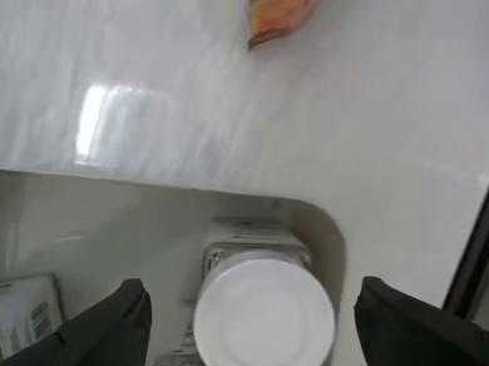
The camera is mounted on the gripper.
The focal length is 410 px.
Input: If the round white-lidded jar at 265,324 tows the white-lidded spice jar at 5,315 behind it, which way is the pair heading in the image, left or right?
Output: right
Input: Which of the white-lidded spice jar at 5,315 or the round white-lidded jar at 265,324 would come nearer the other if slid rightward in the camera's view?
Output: the white-lidded spice jar
